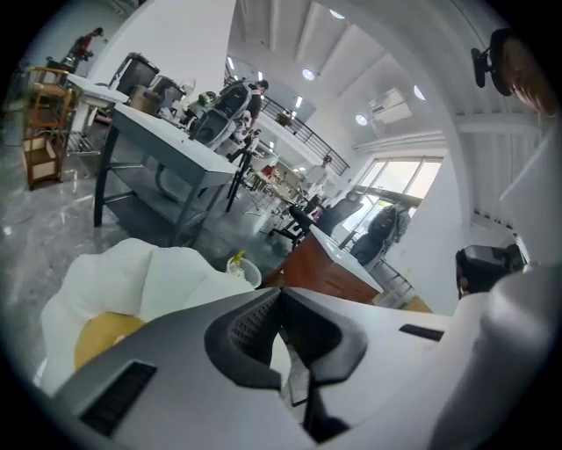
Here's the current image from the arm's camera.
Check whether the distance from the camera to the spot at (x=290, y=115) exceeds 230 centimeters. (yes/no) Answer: Yes.
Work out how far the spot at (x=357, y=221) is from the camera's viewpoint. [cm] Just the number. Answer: 435
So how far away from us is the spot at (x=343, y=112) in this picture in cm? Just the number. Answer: 454
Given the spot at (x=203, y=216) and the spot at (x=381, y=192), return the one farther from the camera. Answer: spot at (x=381, y=192)
